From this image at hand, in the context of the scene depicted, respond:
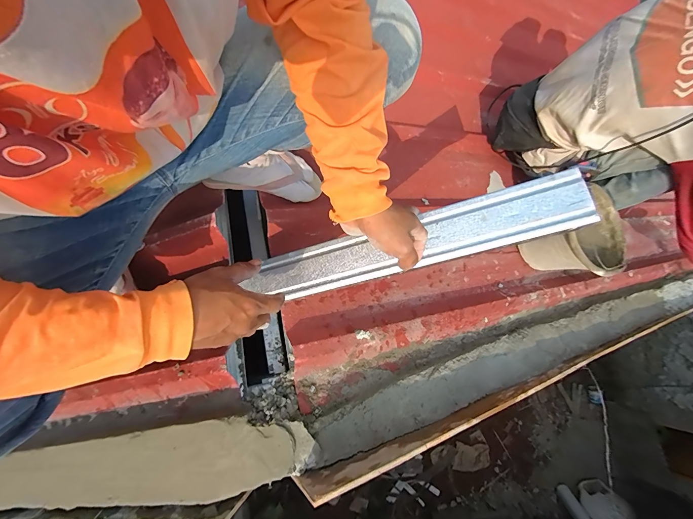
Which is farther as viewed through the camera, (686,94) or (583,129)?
(583,129)

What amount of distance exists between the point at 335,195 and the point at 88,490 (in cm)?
64.9

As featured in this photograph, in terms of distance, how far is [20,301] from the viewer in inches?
8.47

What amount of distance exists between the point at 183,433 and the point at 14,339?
331mm

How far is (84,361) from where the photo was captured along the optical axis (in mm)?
220

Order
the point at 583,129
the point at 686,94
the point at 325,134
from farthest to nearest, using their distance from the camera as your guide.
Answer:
1. the point at 583,129
2. the point at 686,94
3. the point at 325,134

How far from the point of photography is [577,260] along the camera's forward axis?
0.738m

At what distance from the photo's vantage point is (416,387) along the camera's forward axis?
561 millimetres

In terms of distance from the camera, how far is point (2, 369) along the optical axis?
0.665 ft

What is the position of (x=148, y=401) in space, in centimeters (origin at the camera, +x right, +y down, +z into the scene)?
(-35.4, 25.4, 53.6)

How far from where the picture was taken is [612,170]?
784 millimetres

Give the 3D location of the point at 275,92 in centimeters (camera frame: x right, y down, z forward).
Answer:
(-8.4, -19.8, 35.6)

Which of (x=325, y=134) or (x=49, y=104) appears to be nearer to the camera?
(x=49, y=104)

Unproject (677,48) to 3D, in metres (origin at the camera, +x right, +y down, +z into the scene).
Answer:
(0.611, -0.391, 0.554)

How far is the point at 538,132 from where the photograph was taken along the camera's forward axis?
2.660ft

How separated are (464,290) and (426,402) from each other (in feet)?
0.995

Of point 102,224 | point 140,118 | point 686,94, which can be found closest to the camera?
point 140,118

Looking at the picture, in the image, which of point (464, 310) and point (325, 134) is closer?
point (325, 134)

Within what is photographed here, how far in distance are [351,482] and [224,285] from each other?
0.328m

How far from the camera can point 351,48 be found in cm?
27.3

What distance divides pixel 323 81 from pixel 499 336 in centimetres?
67.4

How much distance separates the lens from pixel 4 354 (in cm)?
20.3

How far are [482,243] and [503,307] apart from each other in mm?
415
